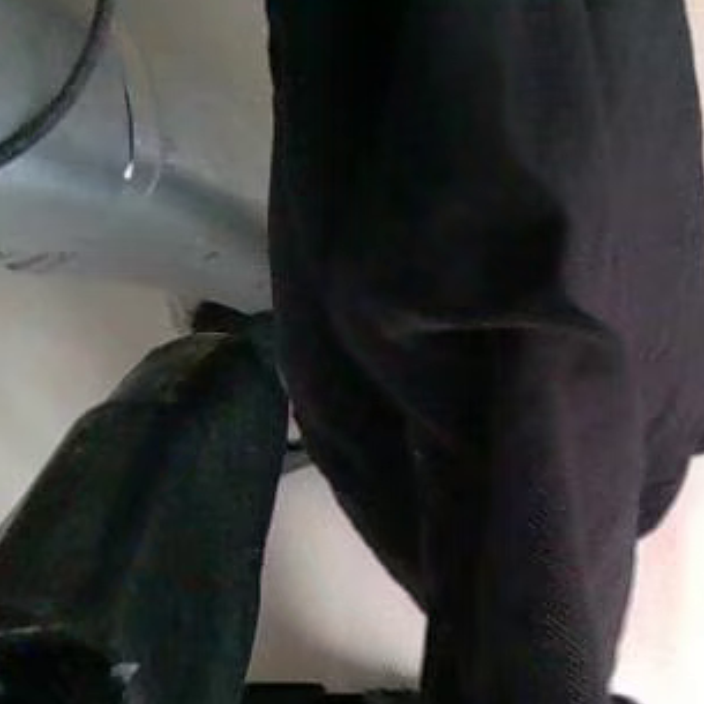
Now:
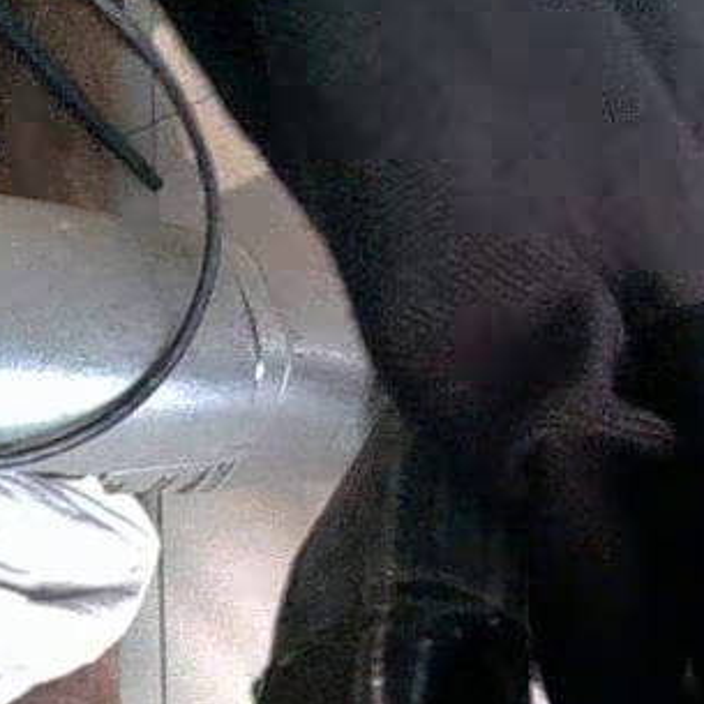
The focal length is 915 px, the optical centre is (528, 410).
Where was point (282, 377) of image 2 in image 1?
[150, 183]
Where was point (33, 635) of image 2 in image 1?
out of view
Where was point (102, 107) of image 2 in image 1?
out of view
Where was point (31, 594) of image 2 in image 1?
out of view
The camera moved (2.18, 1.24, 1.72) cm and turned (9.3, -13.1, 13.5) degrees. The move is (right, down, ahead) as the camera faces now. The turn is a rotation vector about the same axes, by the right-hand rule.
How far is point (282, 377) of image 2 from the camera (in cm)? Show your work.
Match in image 1: (150, 183)
Lens distortion: small
Without the rotation = (150, 183) rotated by (-9.3, 13.1, -13.5) degrees = (359, 407)
Shift in x = 359 - 282 = 77 px
Pixels from centre = 359 - 528 = -169 px
Depth = (focal length * move right - pixels from centre * move ahead) / shift = (915 * 2.18 - (-169) * 1.72) / 77 = (1994.7 - (-290.68)) / 77 = 2285.38 / 77 = 29.7 cm
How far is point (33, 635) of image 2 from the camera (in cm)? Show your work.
Match in image 1: out of view, so can't triangulate
Estimated depth ~ 68.2 cm
